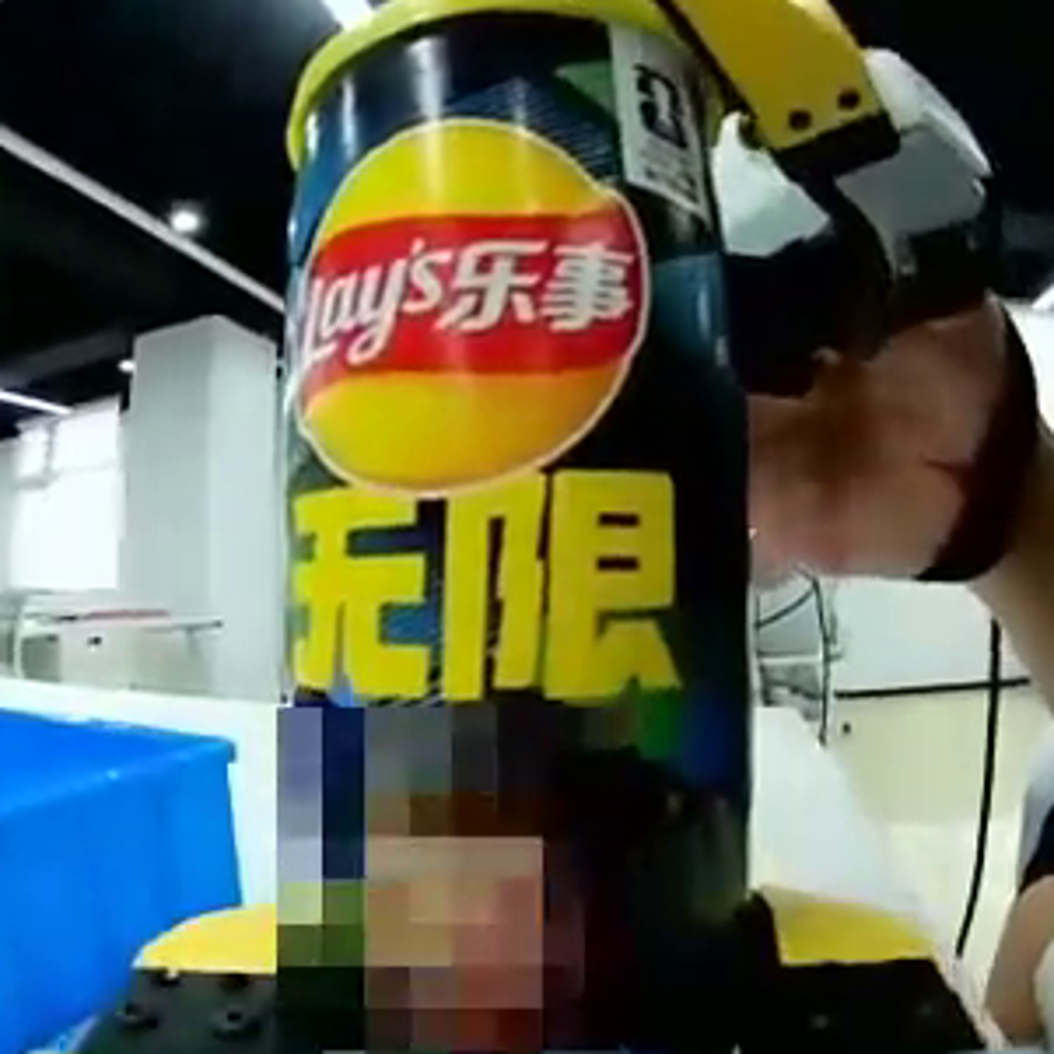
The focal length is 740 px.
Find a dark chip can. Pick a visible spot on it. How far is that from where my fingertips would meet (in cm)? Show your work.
Where the fingertips would meet: pixel (520, 836), depth ~ 12.4 cm
Dark chip can: pixel (519, 435), depth ~ 7.2 cm
Forward = object depth - fingertip depth = 7.2 - 12.4 = -5.2 cm
Right of the fingertips ~ 0.1 cm
Down from the fingertips ~ -6.2 cm
Total distance = sqrt(forward**2 + right**2 + down**2) = sqrt((-5.2)**2 + 0.1**2 + (-6.2)**2) = 8.1 cm
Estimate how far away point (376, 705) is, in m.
0.073
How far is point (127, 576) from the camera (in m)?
4.232
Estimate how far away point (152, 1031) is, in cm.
6.5
